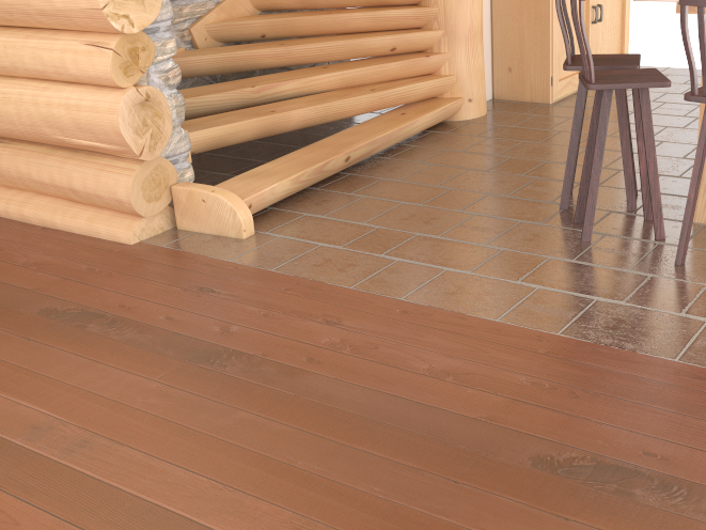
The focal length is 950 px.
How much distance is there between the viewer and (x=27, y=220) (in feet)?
19.8

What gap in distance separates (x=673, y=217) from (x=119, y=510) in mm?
3540

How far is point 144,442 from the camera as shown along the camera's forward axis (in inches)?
138

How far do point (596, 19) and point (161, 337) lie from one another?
19.2 feet

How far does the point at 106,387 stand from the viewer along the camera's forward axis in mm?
3919

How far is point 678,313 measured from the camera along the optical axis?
4139 millimetres

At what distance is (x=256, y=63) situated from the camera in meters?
7.20

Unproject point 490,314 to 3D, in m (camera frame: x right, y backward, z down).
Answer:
(0.63, -4.28, 0.23)

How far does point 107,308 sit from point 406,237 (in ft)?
5.42

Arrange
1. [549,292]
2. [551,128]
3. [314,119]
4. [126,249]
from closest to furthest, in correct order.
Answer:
[549,292], [126,249], [314,119], [551,128]

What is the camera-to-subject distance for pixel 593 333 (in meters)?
4.02

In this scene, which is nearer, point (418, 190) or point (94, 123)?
point (94, 123)

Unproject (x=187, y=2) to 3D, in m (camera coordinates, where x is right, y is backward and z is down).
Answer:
(-1.25, -7.26, -1.99)

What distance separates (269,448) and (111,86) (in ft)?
8.84

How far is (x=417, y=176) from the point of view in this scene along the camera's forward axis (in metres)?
6.41

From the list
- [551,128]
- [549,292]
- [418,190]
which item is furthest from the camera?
[551,128]

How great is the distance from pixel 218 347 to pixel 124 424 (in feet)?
2.17

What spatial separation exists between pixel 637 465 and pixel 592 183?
2.17m

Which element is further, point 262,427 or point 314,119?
point 314,119

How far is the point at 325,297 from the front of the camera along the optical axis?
4.60 meters

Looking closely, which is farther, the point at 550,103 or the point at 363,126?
the point at 550,103

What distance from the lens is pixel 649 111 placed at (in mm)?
4797

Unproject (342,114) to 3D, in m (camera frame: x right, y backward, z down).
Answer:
(-0.08, -6.93, -1.10)
